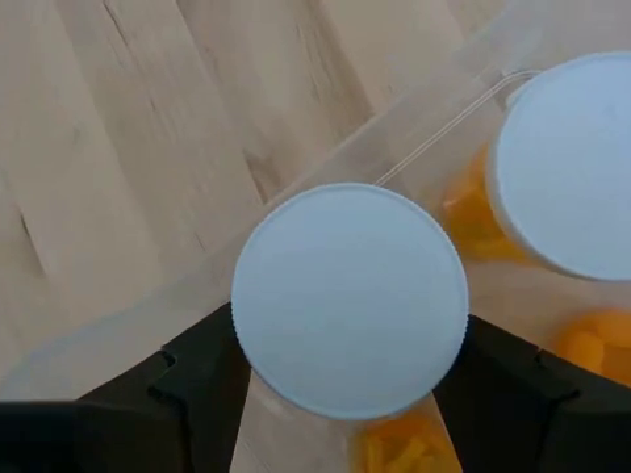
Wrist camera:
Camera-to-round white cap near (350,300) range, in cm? 8.1
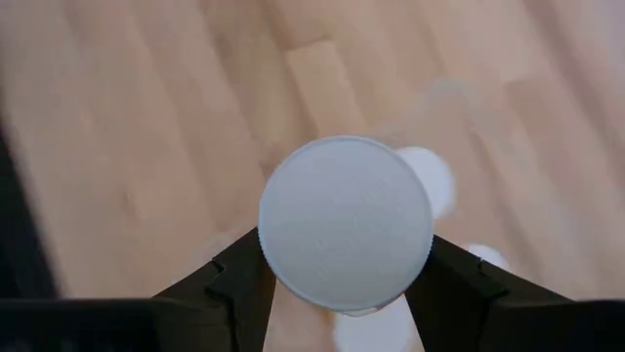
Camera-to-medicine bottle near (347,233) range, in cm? 8.1
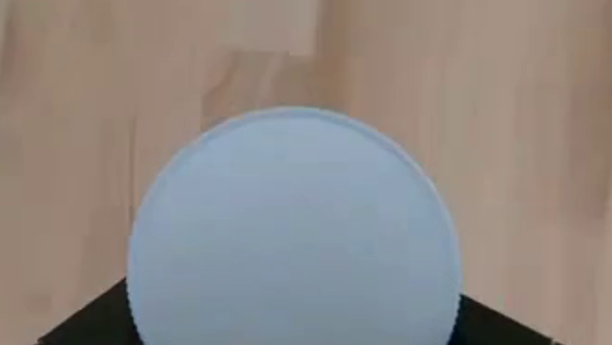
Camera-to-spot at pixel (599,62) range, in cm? 29.2
